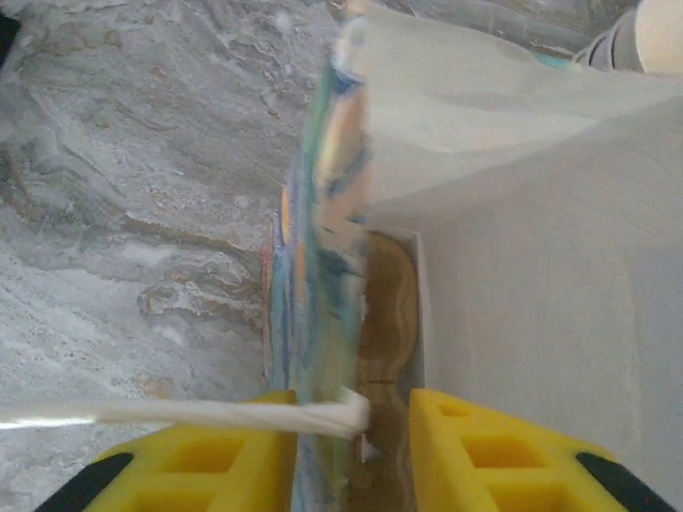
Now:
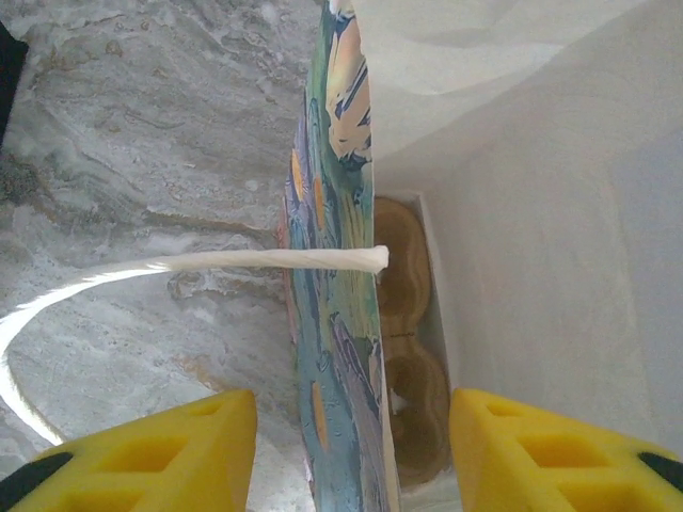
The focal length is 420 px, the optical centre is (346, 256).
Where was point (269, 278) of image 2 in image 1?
[247, 303]
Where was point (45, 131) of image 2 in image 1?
[26, 118]
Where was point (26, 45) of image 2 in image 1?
[18, 23]
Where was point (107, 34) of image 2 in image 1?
[107, 23]
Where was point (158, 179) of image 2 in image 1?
[142, 184]
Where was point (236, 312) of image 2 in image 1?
[207, 335]
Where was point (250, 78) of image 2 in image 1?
[254, 87]
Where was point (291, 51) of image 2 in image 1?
[301, 65]
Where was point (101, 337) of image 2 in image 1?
[58, 348]
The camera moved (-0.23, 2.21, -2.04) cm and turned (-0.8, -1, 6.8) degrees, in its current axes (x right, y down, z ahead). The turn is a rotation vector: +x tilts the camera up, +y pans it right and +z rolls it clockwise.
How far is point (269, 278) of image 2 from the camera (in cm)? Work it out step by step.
Match in image 1: (247, 303)
Lens distortion: small
With the camera's turn undone = (247, 303) rotated by (0.8, 1, -6.8) degrees = (261, 308)
Disparity in y = 308 − 278 = 30 px
Pixels from centre = 308 − 256 = 52 px
Depth = (focal length × move down − pixels from centre × move ahead) ÷ disparity = (420 × 2.21 − 52 × (-2.04)) ÷ 30 = (928.2 − (-106.08)) ÷ 30 = 1034.28 ÷ 30 = 34.5 cm
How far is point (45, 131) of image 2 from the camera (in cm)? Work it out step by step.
Match in image 1: (26, 118)
Lens distortion: small
With the camera's turn undone = (26, 118) rotated by (0.8, 1, -6.8) degrees = (22, 152)
Disparity in x = 22 − 45 = -23 px
Pixels from centre = 22 − 346 = -324 px
Depth = (focal length × move right − pixels from centre × move ahead) ÷ disparity = (420 × (-0.23) − (-324) × (-2.04)) ÷ (-23) = (-96.6 − 660.96) ÷ (-23) = -757.56 ÷ (-23) = 32.9 cm
